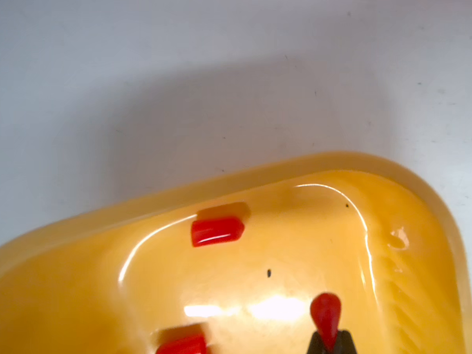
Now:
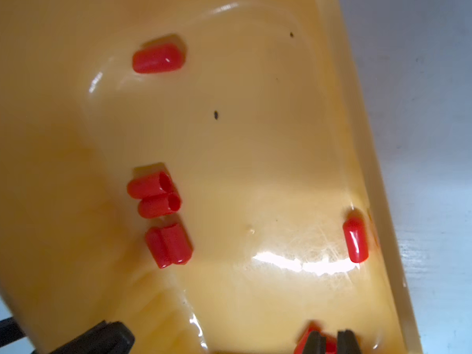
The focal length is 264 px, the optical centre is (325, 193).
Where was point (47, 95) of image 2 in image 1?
[79, 268]
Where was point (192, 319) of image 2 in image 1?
out of view
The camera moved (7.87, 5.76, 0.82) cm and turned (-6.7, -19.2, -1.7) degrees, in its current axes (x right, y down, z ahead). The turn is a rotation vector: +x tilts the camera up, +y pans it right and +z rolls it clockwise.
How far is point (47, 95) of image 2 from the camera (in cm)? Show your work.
In image 1: (79, 268)
Lens distortion: small, but non-square pixels can throw off triangulation
Depth by eye ≈ 13.2 cm
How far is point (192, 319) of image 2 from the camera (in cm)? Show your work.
In image 1: out of view, so can't triangulate
Depth by eye ≈ 18.5 cm
